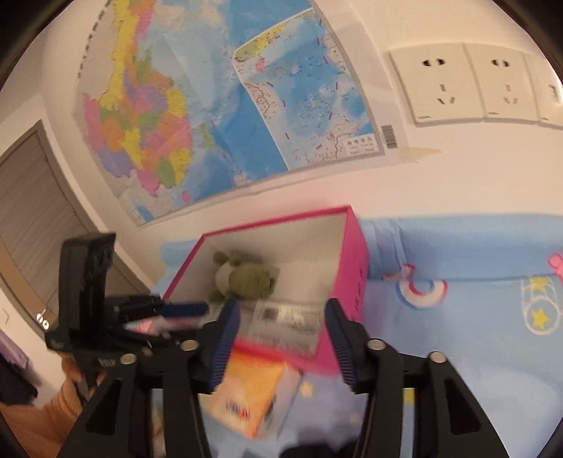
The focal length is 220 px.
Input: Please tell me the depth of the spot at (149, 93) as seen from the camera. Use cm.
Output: Roughly 26.8 centimetres.
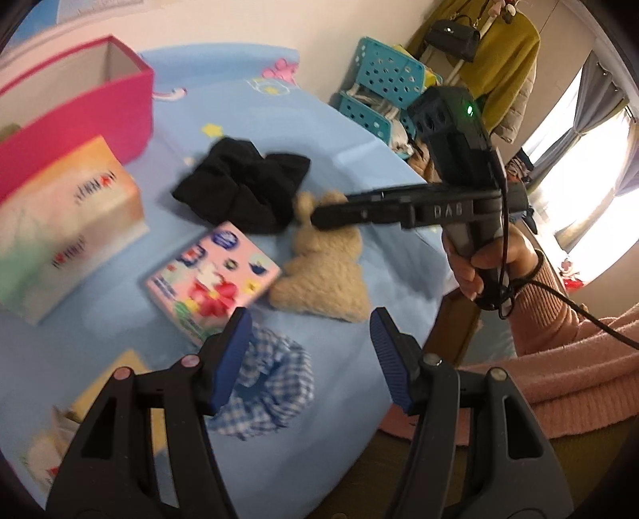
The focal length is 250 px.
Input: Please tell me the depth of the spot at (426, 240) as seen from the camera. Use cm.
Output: Roughly 28.1 centimetres.
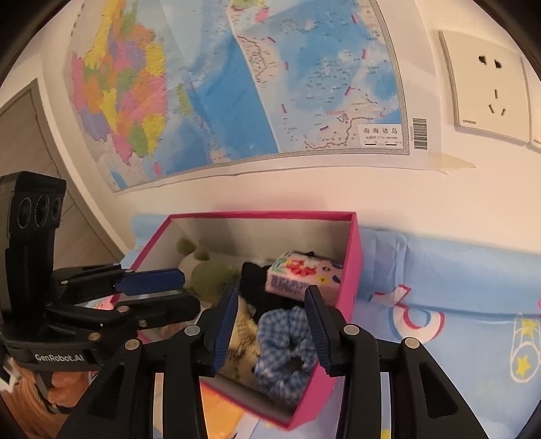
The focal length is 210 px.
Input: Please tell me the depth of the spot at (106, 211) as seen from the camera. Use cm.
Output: Roughly 97.3 centimetres.
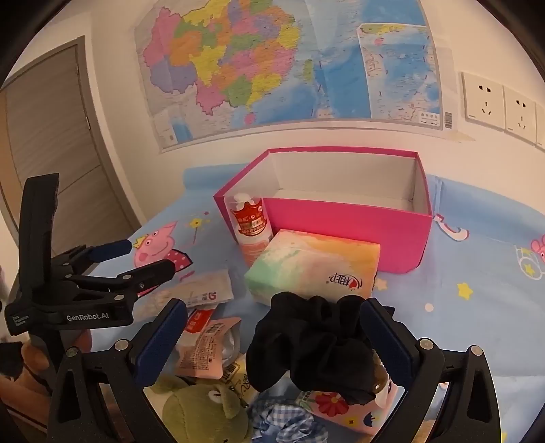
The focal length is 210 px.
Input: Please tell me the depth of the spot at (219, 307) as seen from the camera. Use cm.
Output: Roughly 25.1 centimetres.
